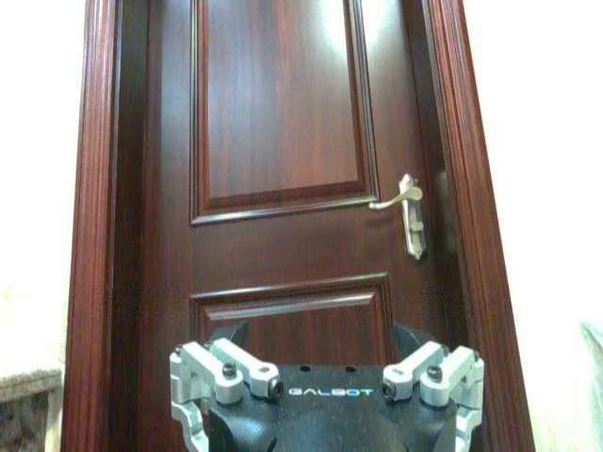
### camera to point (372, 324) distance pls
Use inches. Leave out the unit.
26.8

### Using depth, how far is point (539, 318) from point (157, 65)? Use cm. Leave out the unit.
97.3

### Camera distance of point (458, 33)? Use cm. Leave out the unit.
64.6

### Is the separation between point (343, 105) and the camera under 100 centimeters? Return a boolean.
True

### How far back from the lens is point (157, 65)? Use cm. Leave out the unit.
80.7

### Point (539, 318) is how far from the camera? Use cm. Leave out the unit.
57.5

